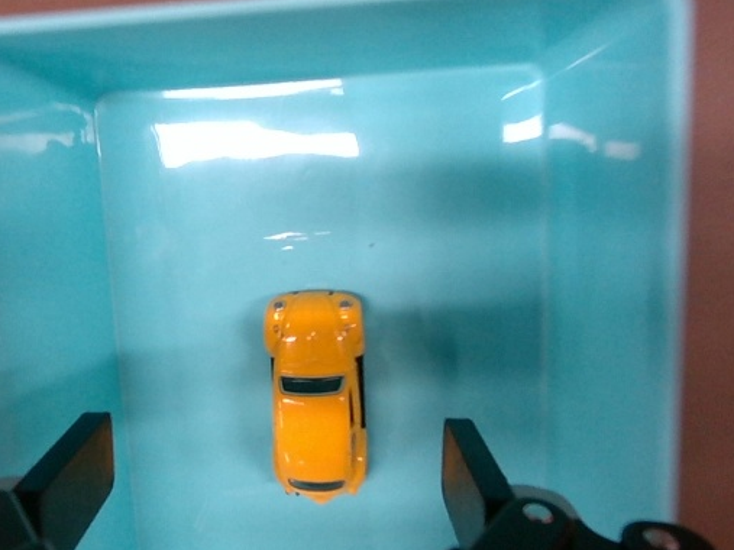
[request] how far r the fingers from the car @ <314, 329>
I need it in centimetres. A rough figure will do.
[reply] 10 cm
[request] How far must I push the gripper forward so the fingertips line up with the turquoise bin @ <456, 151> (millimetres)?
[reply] 113 mm
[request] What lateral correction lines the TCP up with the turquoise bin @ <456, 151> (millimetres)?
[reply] 78 mm right
